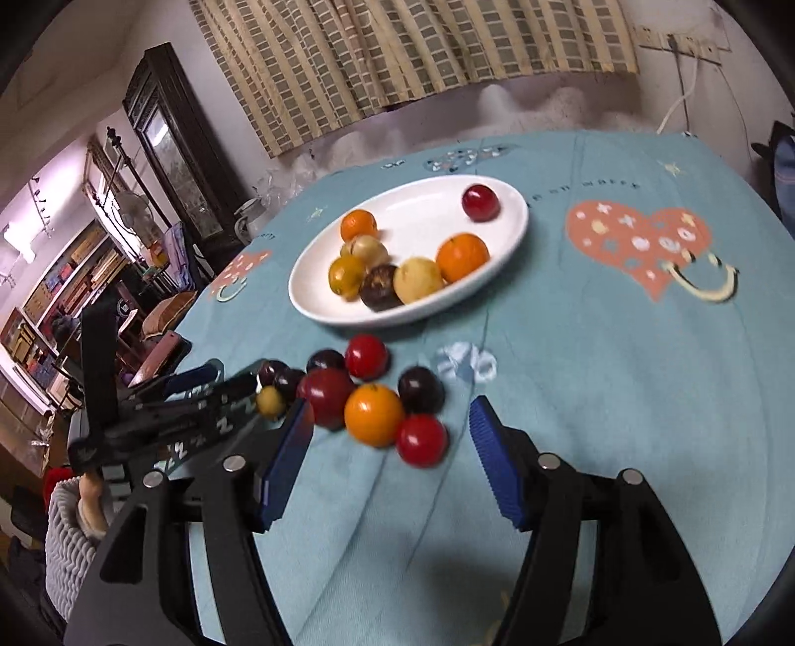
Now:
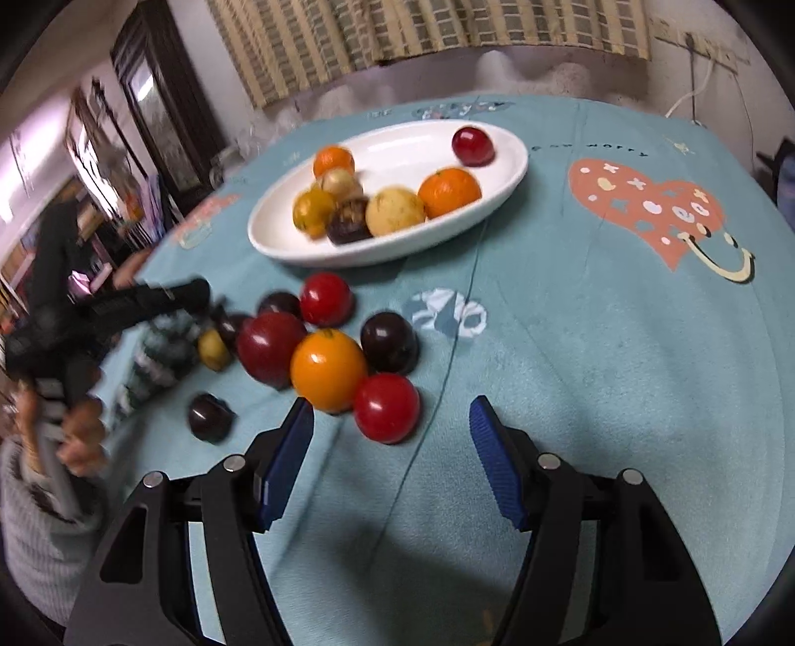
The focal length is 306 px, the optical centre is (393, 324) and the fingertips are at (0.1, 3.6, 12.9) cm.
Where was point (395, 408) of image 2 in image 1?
[427, 440]
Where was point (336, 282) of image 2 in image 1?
[374, 343]
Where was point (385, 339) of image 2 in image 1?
[418, 389]
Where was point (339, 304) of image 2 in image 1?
[378, 361]
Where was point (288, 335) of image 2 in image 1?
[340, 388]
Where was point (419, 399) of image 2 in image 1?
[445, 433]
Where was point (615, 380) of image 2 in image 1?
[603, 409]
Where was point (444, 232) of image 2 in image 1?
[460, 294]
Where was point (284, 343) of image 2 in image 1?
[337, 395]
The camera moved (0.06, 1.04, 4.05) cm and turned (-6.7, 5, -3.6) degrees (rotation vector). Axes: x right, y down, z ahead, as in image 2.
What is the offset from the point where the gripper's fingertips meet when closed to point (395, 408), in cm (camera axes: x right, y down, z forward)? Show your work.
In image 1: (427, 440)
Lens distortion: small
With the camera's turn undone = (427, 440) rotated by (6.7, -5, 3.6) degrees = (393, 401)
Shift in y = 401 - 408 = -7 px, too small to triangulate
Estimated depth ≈ 11.9 cm
Right of the camera = (x - centre x) · depth / focal length = (395 - 393) · 11.9 / 306 = 0.1 cm
Down from the camera = (y - centre y) · depth / focal length = (408 - 324) · 11.9 / 306 = 3.3 cm
From the fingertips = (right, down, depth) - fingertips = (0.1, 3.3, 11.9) - (0.1, 3.6, 12.9) = (0.0, -0.3, -1.0) cm
Between the fingers? yes
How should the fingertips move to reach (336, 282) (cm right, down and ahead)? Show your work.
In image 1: (374, 343)
Lens distortion: small
With the camera's turn undone = (374, 343) rotated by (6.7, -5, 3.6) degrees = (347, 305)
Shift in y = 305 - 282 = 23 px
Pixels from centre = 305 - 324 = -19 px
Depth = (focal length · move down - pixels from centre · move ahead) / shift = (306 · 1.04 - (-19) · 4.05) / 23 = (318.24 - (-76.95)) / 23 = 395.19 / 23 = 17.2 cm
Right of the camera = (x - centre x) · depth / focal length = (336 - 393) · 17.2 / 306 = -3.2 cm
Down from the camera = (y - centre y) · depth / focal length = (282 - 324) · 17.2 / 306 = -2.4 cm
From the fingertips = (right, down, depth) - fingertips = (-3.2, -2.4, 17.2) - (0.1, 3.6, 12.9) = (-3.3, -6.0, 4.3) cm
Between the fingers? no
